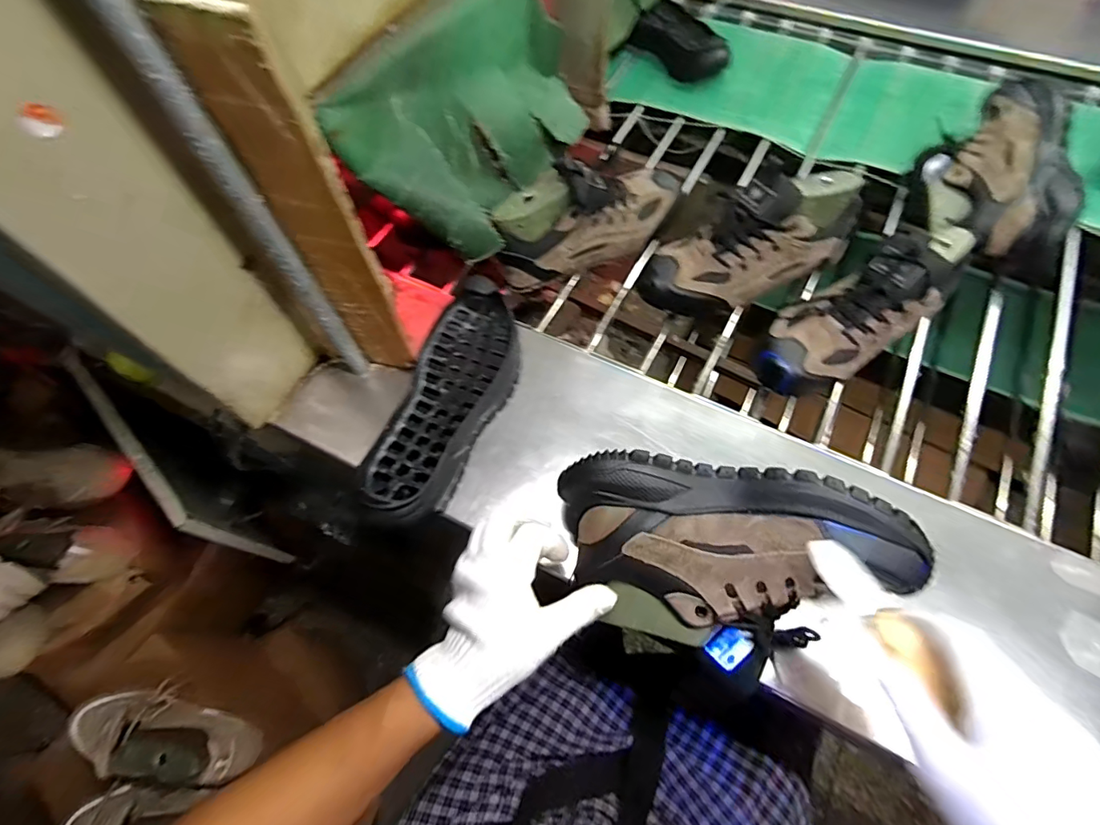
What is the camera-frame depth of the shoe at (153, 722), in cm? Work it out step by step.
Opposite edges: (67, 723), (263, 746)
Actual size across the view ≈ 25.6 cm
Size in pixels = √((263 - 67)² + (746 - 723)²) = 197 px
Focal length ≈ 510 px
Distance = focal length × actual size / size in pixels = 510 × 25.6 / 197 = 66.3 cm
